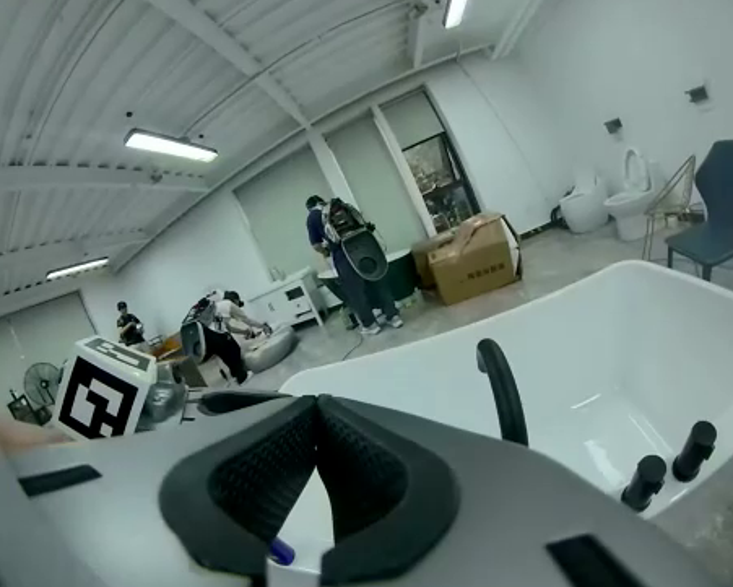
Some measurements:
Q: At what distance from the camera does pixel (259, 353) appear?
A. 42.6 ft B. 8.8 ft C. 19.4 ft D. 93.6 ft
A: B
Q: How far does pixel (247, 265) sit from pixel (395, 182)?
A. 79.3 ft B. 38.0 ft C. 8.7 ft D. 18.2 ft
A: C
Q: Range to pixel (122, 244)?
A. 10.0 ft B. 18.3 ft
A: A
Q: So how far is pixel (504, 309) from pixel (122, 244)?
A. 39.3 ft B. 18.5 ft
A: B
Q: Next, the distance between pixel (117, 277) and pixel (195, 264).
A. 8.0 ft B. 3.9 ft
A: A
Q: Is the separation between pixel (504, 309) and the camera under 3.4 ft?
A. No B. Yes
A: A
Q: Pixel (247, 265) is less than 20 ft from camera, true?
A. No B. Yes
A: B
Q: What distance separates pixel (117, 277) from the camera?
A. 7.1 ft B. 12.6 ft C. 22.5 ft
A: B
